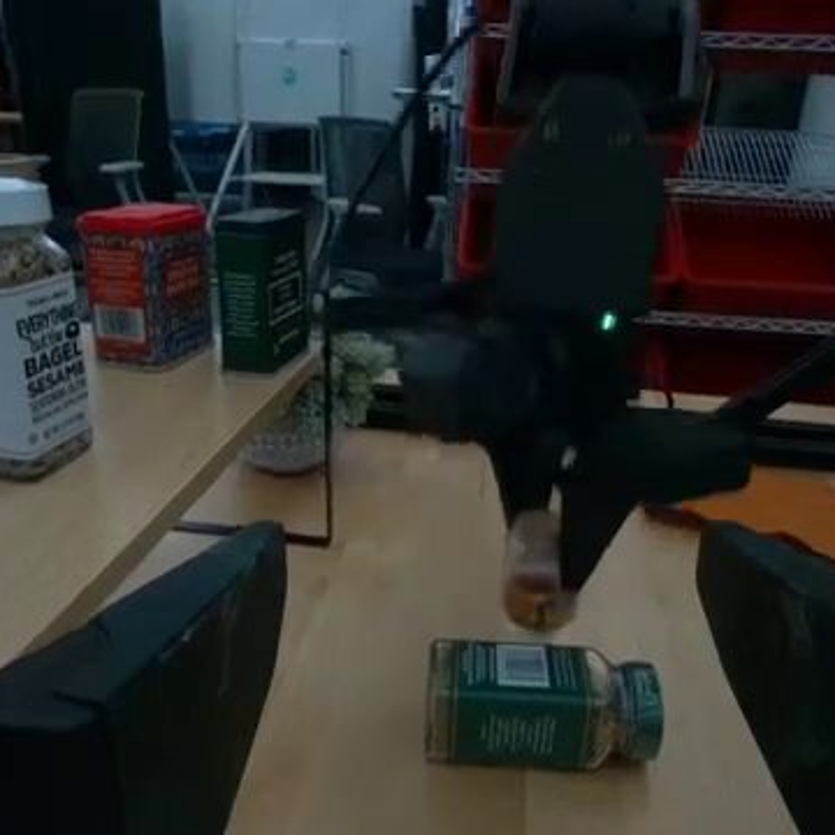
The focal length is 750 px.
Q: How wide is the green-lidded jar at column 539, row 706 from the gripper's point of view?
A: ~2.1 in
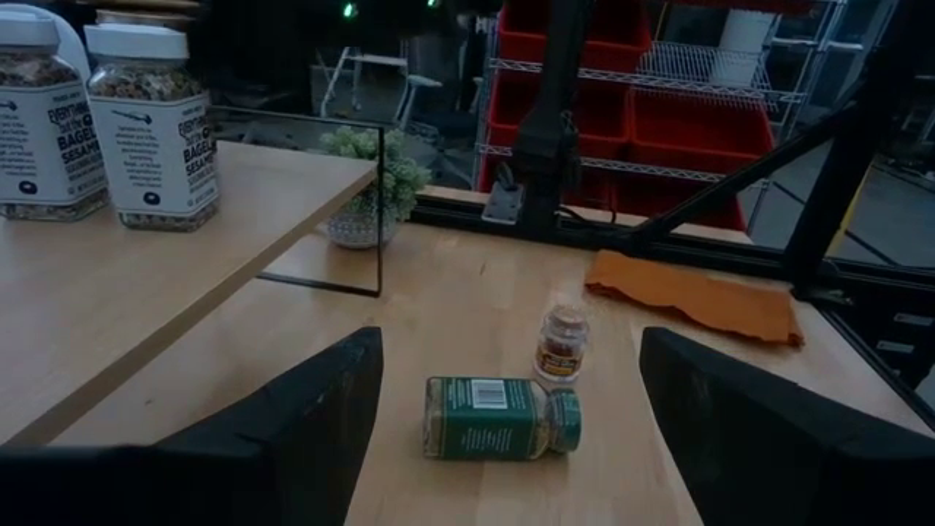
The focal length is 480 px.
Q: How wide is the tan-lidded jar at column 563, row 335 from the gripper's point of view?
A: ~1.6 in
